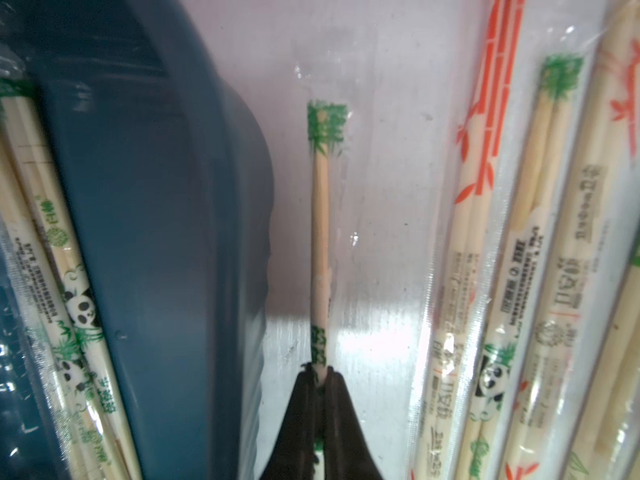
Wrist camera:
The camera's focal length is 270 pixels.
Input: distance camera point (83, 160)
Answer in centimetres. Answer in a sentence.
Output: Looking through the camera, point (83, 160) is about 10.6 cm away.
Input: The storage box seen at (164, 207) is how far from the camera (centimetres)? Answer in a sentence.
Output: The storage box seen at (164, 207) has a depth from the camera of 10.8 cm.
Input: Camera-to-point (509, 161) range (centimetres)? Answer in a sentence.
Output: Measured from the camera, point (509, 161) is 9.1 cm away.
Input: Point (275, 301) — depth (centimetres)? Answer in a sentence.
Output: The scene depth at point (275, 301) is 11.5 cm.
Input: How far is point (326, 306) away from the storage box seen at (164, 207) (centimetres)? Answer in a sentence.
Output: The segment joining point (326, 306) and the storage box seen at (164, 207) has a length of 7.6 cm.
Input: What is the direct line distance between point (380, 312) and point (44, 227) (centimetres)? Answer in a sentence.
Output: From point (380, 312) to point (44, 227) it is 14.6 cm.
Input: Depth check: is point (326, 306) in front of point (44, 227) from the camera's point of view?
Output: Yes
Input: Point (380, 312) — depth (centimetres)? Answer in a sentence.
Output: Measured from the camera, point (380, 312) is 11.1 cm away.
